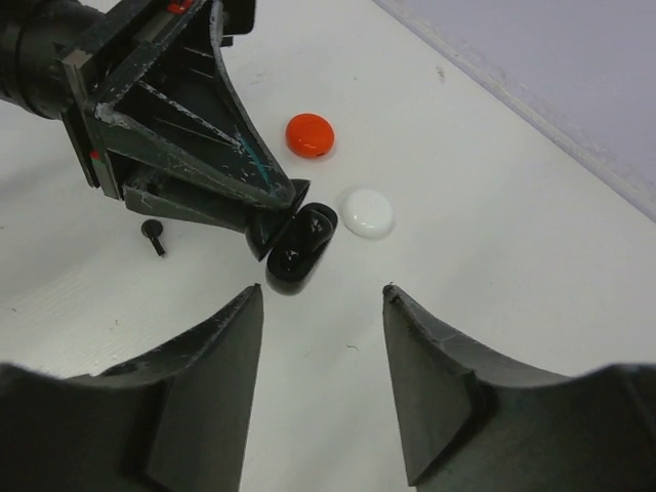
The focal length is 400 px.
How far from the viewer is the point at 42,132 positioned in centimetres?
34.1

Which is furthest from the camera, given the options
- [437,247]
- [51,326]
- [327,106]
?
[327,106]

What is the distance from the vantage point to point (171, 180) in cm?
18.5

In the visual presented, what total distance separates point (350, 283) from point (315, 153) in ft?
0.438

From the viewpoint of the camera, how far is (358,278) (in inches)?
13.75

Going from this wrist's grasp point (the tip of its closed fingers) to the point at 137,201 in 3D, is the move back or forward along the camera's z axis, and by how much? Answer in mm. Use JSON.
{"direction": "forward", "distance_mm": 38}

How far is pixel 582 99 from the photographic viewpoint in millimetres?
462

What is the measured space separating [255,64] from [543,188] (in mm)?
358

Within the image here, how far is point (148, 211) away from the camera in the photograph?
193mm

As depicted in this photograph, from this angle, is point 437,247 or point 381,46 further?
point 381,46

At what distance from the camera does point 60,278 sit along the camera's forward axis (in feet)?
0.954

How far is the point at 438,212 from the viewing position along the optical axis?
406mm

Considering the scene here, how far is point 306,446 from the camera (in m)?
0.279

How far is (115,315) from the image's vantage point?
288 millimetres

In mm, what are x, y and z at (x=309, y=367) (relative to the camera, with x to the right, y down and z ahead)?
(-14, 91, 304)

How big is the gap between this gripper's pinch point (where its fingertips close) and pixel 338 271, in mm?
199

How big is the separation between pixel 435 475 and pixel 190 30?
203 mm

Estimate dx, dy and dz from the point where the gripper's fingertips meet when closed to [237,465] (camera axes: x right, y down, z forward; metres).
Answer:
(-0.022, 0.040, -0.047)

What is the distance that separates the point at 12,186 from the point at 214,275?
17.4 centimetres

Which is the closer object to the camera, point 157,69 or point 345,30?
point 157,69

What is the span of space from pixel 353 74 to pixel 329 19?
100mm

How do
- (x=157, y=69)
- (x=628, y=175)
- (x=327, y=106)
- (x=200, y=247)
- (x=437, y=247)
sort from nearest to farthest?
1. (x=157, y=69)
2. (x=200, y=247)
3. (x=437, y=247)
4. (x=327, y=106)
5. (x=628, y=175)

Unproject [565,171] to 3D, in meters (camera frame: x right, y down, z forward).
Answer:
(0.290, -0.092, 0.484)

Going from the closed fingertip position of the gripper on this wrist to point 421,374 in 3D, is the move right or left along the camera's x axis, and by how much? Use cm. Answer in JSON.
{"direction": "right", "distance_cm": 2.3}

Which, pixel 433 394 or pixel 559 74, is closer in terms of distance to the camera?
pixel 433 394

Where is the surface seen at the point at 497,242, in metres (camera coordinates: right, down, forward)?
(0.173, -0.005, 0.407)

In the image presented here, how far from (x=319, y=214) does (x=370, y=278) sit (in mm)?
174
